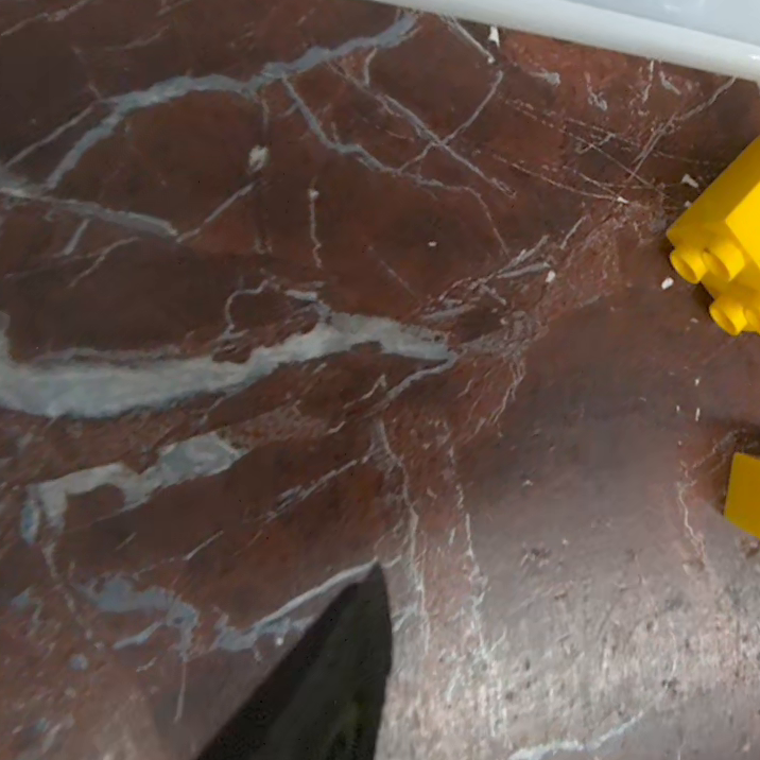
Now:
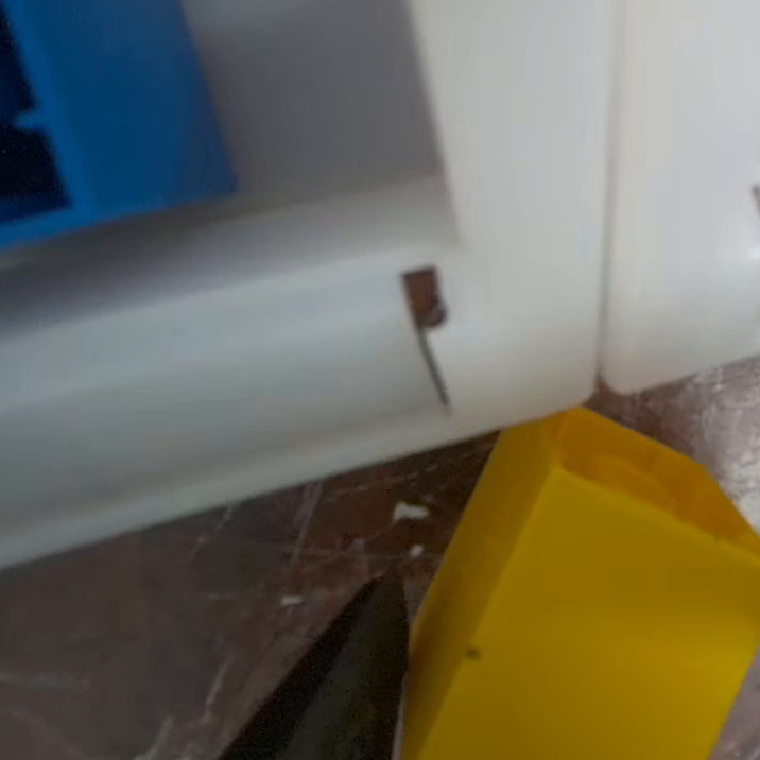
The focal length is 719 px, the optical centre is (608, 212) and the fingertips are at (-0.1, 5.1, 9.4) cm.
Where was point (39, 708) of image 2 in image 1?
[487, 197]
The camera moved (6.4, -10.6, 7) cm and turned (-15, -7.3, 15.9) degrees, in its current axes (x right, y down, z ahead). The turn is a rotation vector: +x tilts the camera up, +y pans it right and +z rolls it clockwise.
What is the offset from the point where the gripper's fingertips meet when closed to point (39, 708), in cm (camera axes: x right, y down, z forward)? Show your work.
In image 1: (487, 197)
Lens distortion: small
Without the rotation = (487, 197) rotated by (15, 7.3, -15.9) degrees = (551, 29)
Disparity in y = 29 - 708 = -679 px
Pixels from centre = 29 - 212 = -183 px
Depth = (focal length * move down - pixels from centre * move ahead) / disparity = (719 * (-10.6) - (-183) * 7) / (-679) = (-7621.4 - (-1281)) / (-679) = -6340.4 / (-679) = 9.3 cm
Right of the camera ~ -7.4 cm
Down from the camera ~ 6.1 cm
Offset = (right, down, depth) - fingertips = (-7.4, 6.1, 9.3) - (-0.1, 5.1, 9.4) = (-7.3, 1.0, -0.1) cm
Between the fingers? no
